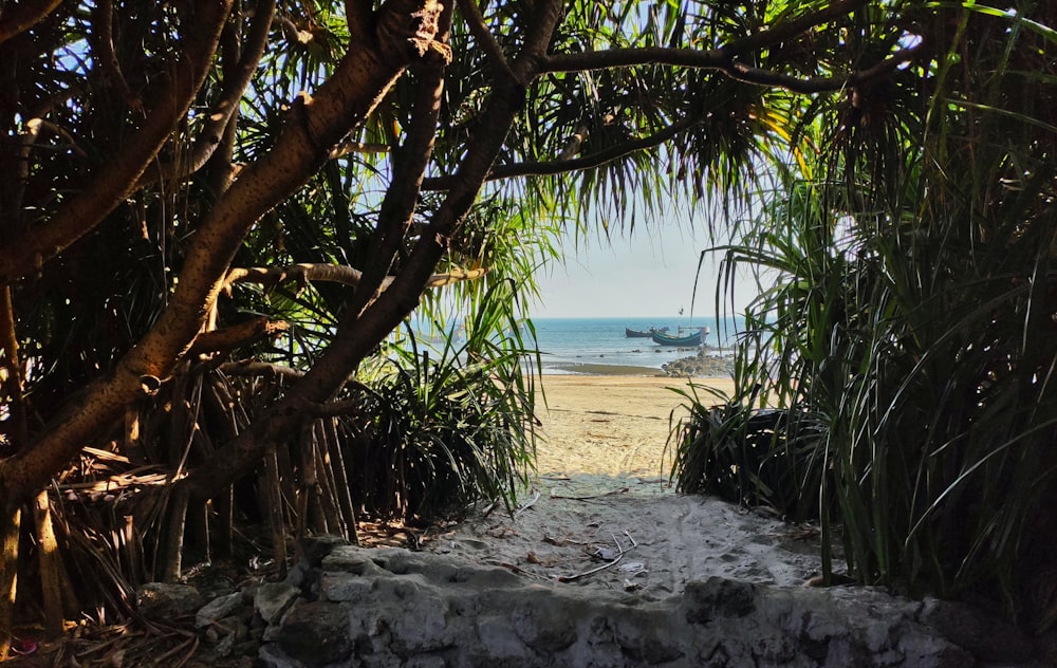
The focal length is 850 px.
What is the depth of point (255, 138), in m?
4.259
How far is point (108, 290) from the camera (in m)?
3.632
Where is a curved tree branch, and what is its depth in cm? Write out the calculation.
Position in the image: (576, 161)
Edges: (422, 188), (699, 121)
Apparent size = sqrt((699 - 422)^2 + (188 - 121)^2) = 285 px
True size: about 121.0 cm
Distance from the camera = focal length * true size / apparent size = 850 * 121.0 / 285 = 360.9 cm
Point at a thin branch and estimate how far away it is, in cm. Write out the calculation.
Position in the image: (723, 67)
Edges: (549, 60), (907, 60)
Apparent size = 907 - 549 = 358 px
True size: about 131.4 cm
Distance from the camera = focal length * true size / apparent size = 850 * 131.4 / 358 = 312.0 cm
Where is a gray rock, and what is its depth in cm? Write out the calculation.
Position in the image: (168, 600)
Edges: (136, 599), (204, 601)
Apparent size = sqrt((204 - 136)^2 + (601 - 599)^2) = 68 px
True size: about 24.9 cm
Distance from the camera = focal length * true size / apparent size = 850 * 24.9 / 68 = 311.2 cm
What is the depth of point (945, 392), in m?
2.847
